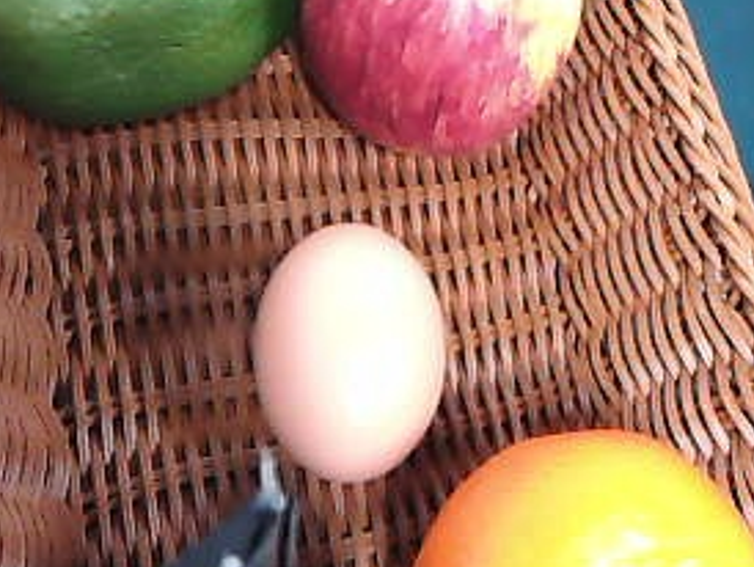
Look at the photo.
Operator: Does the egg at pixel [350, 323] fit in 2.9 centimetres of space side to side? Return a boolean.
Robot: False
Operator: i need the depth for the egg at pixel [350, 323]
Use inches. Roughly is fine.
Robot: 11 inches.
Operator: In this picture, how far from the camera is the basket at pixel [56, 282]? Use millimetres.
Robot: 306 millimetres.
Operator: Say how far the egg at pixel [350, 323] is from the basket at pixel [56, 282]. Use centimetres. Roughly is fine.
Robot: 8 centimetres.
